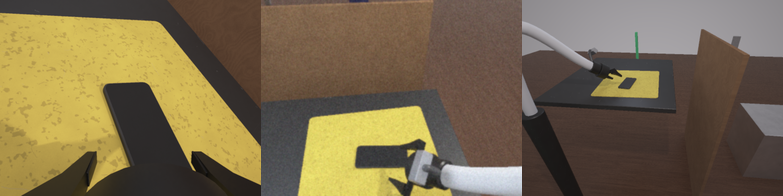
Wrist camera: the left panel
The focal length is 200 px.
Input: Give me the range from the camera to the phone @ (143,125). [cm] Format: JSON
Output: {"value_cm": 24.2}
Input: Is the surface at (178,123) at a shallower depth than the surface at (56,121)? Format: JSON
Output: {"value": false}
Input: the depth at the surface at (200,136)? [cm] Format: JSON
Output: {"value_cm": 28.3}
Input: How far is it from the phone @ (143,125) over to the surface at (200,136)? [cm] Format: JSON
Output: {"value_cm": 9.6}
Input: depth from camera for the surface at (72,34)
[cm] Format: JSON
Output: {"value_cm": 30.2}
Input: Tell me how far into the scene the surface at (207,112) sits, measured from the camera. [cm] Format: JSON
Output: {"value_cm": 32.2}
